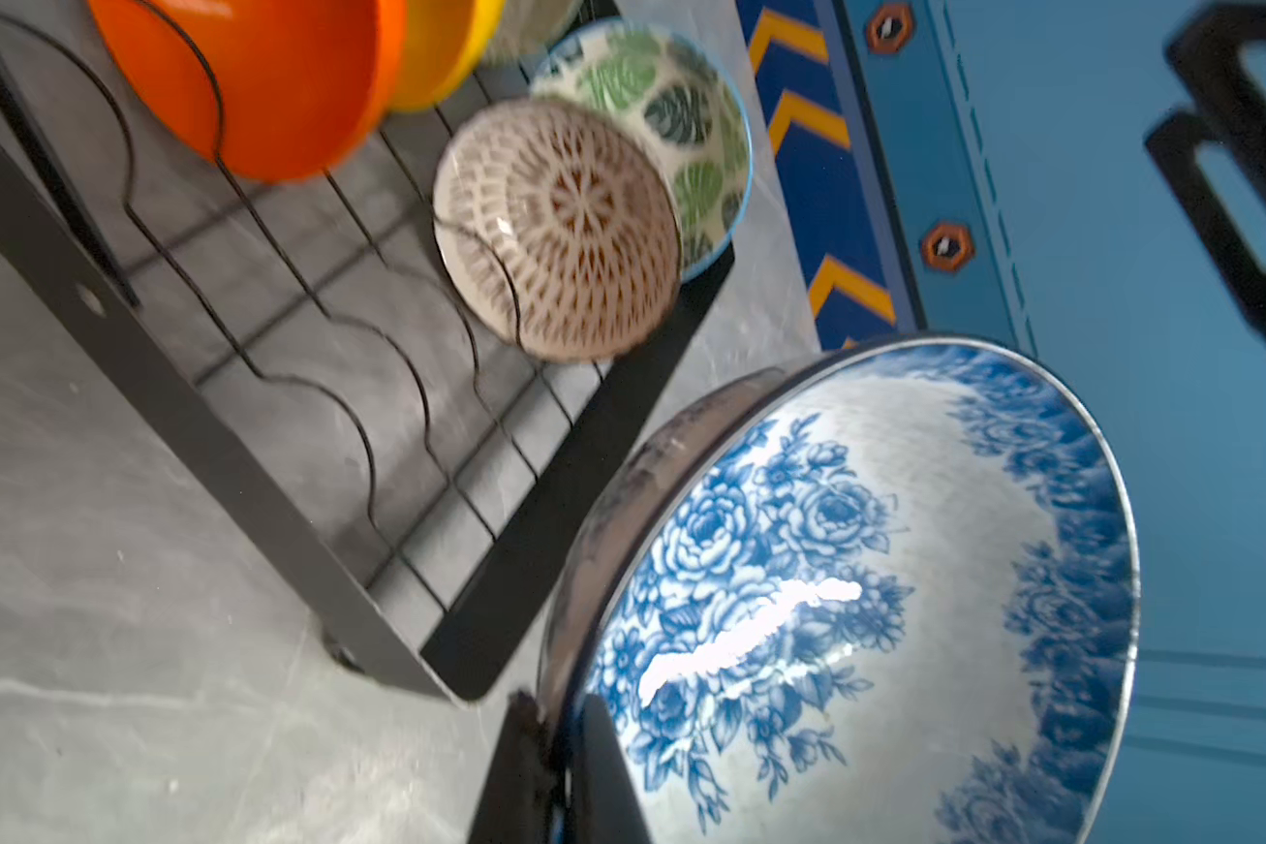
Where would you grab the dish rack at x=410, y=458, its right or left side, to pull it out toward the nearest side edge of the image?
left
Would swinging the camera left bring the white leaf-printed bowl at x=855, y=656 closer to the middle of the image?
no
